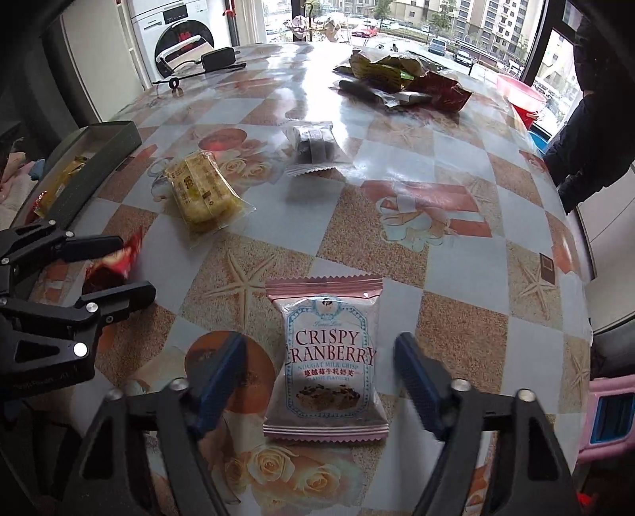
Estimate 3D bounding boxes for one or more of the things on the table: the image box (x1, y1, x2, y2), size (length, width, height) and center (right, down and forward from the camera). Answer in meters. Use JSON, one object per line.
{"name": "pink cranberry snack packet", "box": [263, 275, 389, 441], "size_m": [0.079, 0.056, 0.022], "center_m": [0.004, 0.048, 0.104]}

